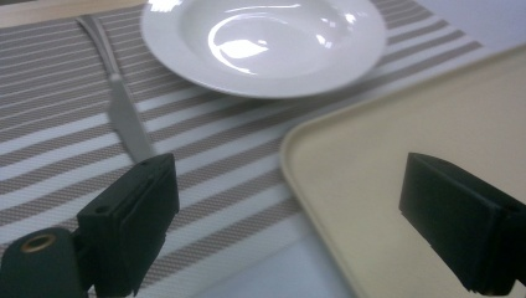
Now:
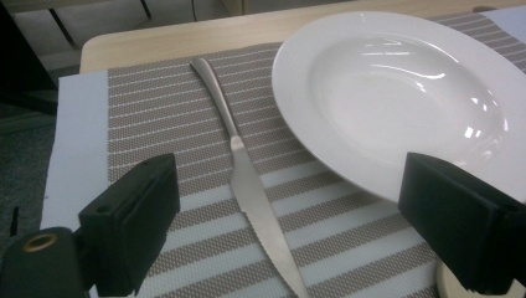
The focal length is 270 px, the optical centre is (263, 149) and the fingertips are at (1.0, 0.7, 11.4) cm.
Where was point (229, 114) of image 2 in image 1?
[113, 59]
